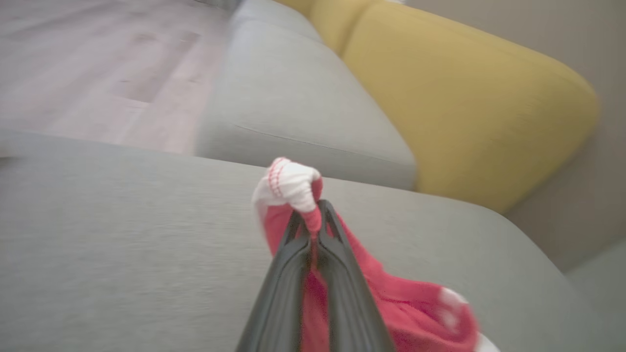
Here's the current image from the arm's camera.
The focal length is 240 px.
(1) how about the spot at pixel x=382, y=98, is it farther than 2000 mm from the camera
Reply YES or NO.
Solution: NO
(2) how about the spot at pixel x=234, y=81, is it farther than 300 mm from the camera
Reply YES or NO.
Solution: YES
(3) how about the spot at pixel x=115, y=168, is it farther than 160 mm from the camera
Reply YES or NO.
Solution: YES
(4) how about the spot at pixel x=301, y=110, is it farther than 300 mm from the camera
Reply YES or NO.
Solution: YES
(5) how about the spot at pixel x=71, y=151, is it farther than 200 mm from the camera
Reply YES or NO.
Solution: YES
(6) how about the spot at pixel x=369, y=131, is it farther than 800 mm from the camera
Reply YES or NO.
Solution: NO
